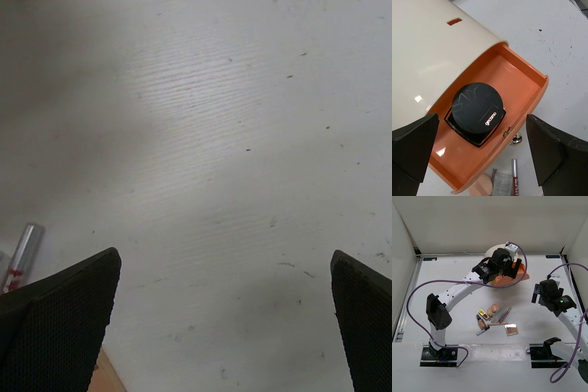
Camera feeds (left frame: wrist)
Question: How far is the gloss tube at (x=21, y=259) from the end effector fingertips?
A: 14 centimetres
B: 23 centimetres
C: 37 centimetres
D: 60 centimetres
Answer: B

